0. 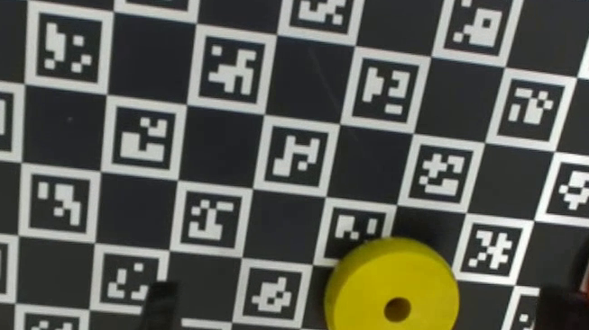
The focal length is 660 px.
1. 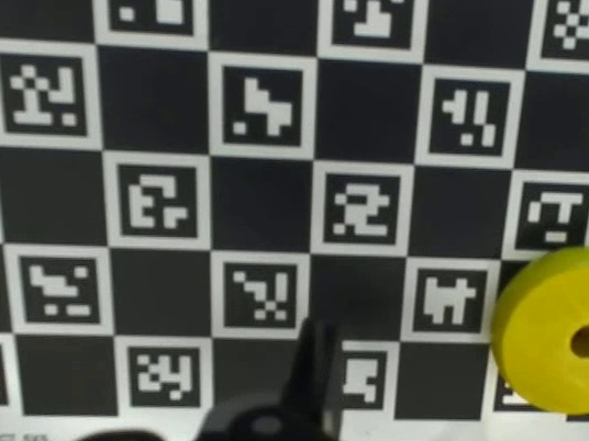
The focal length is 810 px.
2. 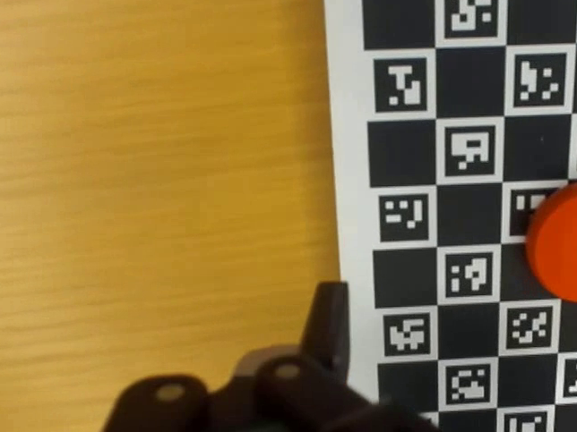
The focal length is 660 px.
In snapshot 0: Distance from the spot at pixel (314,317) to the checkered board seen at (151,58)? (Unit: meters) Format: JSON {"result_m": 0.085}
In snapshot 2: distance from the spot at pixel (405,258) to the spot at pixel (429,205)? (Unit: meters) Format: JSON {"result_m": 0.019}
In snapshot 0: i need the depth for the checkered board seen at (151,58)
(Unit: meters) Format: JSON {"result_m": 0.163}
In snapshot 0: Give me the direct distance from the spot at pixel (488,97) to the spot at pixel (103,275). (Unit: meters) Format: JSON {"result_m": 0.113}
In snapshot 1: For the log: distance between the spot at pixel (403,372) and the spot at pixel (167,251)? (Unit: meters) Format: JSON {"result_m": 0.057}
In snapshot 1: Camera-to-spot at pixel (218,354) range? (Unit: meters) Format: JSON {"result_m": 0.176}
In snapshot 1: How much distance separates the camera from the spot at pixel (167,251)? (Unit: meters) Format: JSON {"result_m": 0.168}
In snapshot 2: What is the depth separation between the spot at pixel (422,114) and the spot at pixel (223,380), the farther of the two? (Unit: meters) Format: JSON {"result_m": 0.047}
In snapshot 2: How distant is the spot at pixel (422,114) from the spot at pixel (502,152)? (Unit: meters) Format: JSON {"result_m": 0.026}
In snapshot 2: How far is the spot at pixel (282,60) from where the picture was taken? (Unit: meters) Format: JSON {"result_m": 0.204}
